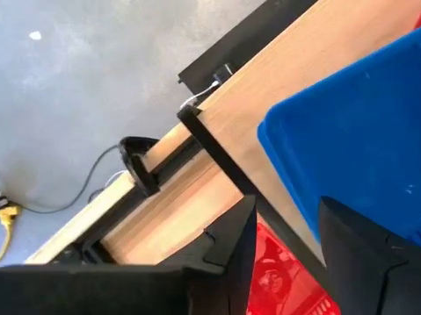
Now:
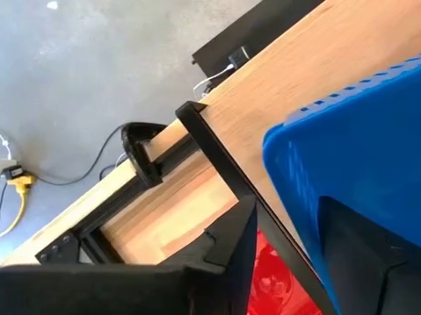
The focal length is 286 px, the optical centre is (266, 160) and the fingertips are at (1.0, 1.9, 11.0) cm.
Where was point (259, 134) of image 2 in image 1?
[252, 132]
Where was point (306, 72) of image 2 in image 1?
[288, 75]
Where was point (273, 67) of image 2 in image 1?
[258, 73]
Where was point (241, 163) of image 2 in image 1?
[238, 160]
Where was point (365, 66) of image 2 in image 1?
[338, 67]
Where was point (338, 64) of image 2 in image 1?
[315, 67]
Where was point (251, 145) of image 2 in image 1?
[245, 142]
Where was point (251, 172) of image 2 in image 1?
[247, 166]
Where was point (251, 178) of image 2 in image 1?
[247, 172]
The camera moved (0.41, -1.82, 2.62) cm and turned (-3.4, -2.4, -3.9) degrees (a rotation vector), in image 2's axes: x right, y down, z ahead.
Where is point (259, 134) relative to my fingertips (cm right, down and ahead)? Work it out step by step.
In image 1: (252, 132)
Lens distortion: small
Without the rotation = (252, 132) rotated by (3.4, 2.4, 3.9) degrees = (266, 114)
Disparity in y = 114 - 134 = -20 px
Pixels from centre = 114 - 160 = -46 px
Depth = (focal length * move down - pixels from centre * move ahead) / disparity = (286 * (-1.82) - (-46) * 2.62) / (-20) = (-520.52 - (-120.52)) / (-20) = -400 / (-20) = 20.0 cm
Right of the camera = (x - centre x) * depth / focal length = (259 - 266) * 20.0 / 286 = -0.5 cm
Down from the camera = (y - centre y) * depth / focal length = (134 - 160) * 20.0 / 286 = -1.8 cm
From the fingertips = (right, down, depth) - fingertips = (-0.5, -1.8, 20.0) - (1.0, 1.9, 11.0) = (-1.5, -3.7, 9.0) cm
Between the fingers? no
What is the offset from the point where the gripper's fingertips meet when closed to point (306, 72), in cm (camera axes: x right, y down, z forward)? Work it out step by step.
In image 1: (288, 75)
Lens distortion: small
Without the rotation = (288, 75) rotated by (3.4, 2.4, 3.9) degrees = (307, 58)
Disparity in y = 58 - 72 = -14 px
Pixels from centre = 58 - 160 = -102 px
Depth = (focal length * move down - pixels from centre * move ahead) / disparity = (286 * (-1.82) - (-102) * 2.62) / (-14) = (-520.52 - (-267.24)) / (-14) = -253.28 / (-14) = 18.1 cm
Right of the camera = (x - centre x) * depth / focal length = (306 - 266) * 18.1 / 286 = 2.5 cm
Down from the camera = (y - centre y) * depth / focal length = (72 - 160) * 18.1 / 286 = -5.6 cm
From the fingertips = (right, down, depth) - fingertips = (2.5, -5.6, 18.1) - (1.0, 1.9, 11.0) = (1.5, -7.5, 7.1) cm
Between the fingers? no
